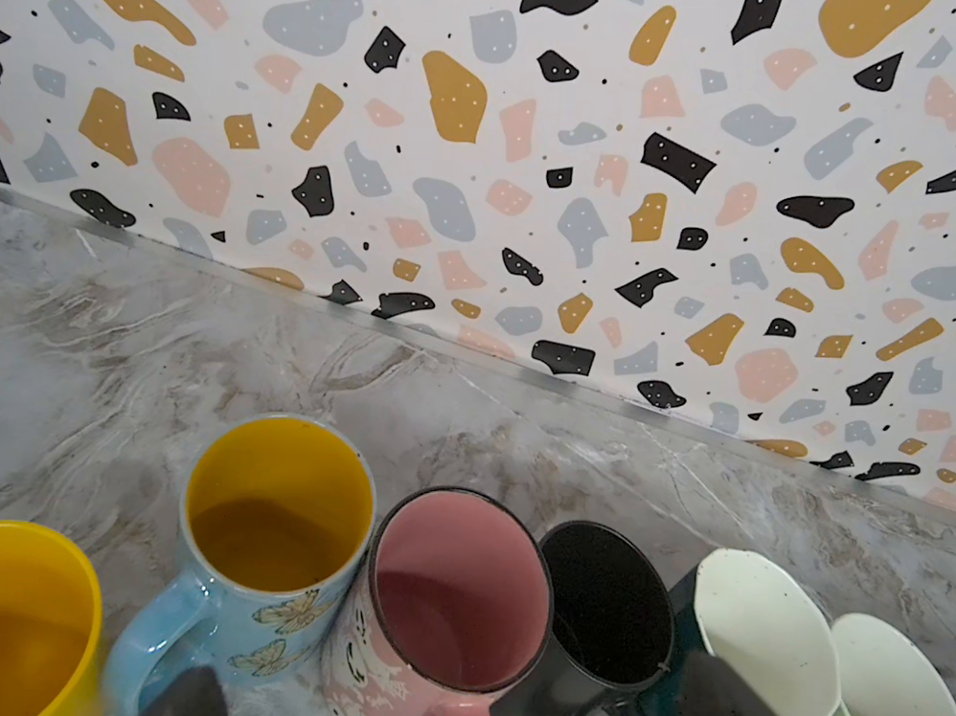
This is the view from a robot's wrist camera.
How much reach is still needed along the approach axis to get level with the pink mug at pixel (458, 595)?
0.198 meters
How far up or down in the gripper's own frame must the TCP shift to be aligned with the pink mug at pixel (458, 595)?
0.192 meters down
